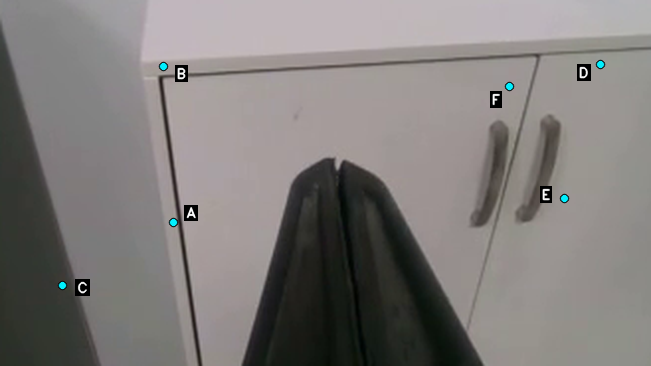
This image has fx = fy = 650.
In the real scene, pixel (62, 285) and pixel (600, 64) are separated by 24.0 inches, point to point.
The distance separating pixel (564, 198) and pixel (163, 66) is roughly 12.0 inches.
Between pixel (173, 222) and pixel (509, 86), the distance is 9.3 inches.
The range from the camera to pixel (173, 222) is 17.4 inches.
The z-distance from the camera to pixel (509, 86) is 16.8 inches.
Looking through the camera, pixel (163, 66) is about 14.7 inches away.
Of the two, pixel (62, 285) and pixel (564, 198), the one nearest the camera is pixel (564, 198).
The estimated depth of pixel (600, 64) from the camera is 16.9 inches.
